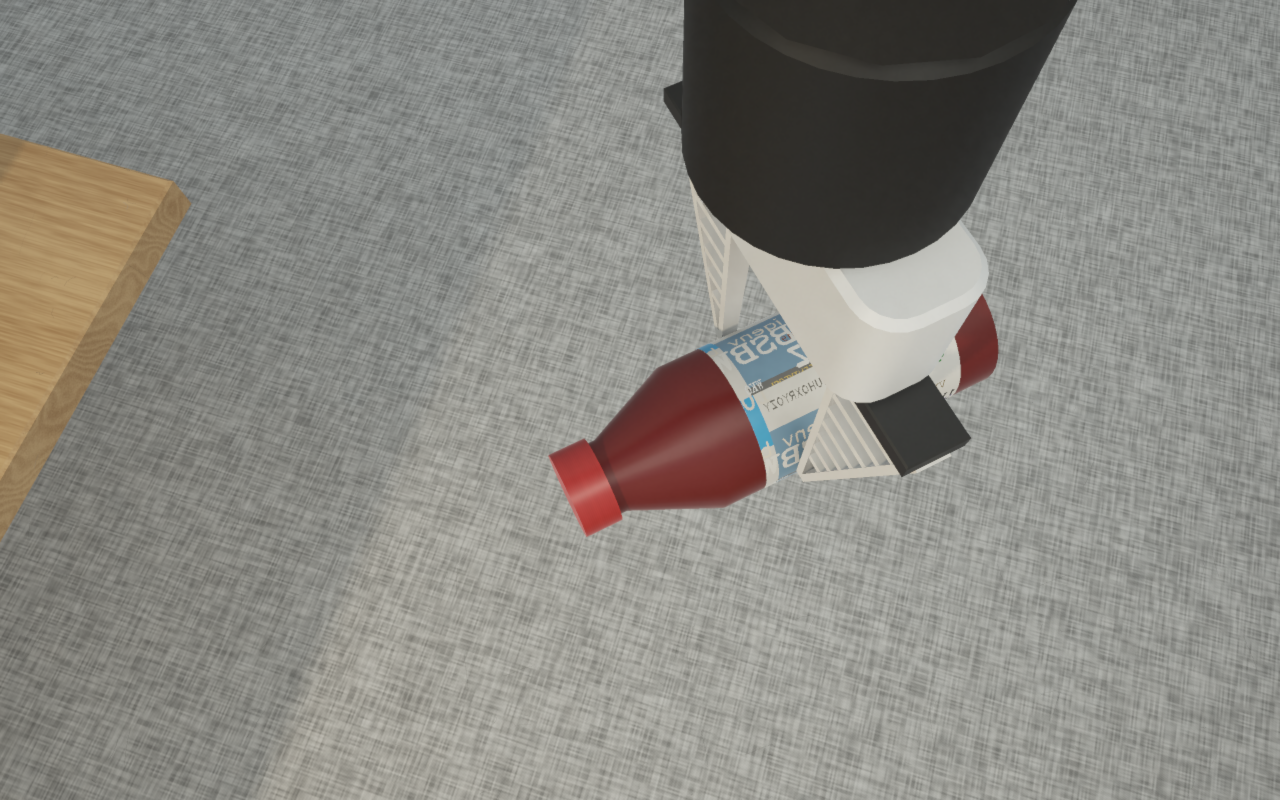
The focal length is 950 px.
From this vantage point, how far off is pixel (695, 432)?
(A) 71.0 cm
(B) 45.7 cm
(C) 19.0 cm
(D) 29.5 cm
D
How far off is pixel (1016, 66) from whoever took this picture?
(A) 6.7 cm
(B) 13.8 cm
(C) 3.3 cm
B
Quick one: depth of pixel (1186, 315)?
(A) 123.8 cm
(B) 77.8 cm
A
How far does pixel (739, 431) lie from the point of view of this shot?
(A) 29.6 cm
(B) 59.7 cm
A
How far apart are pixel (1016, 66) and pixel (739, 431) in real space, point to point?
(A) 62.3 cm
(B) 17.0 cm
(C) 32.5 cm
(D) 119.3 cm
B
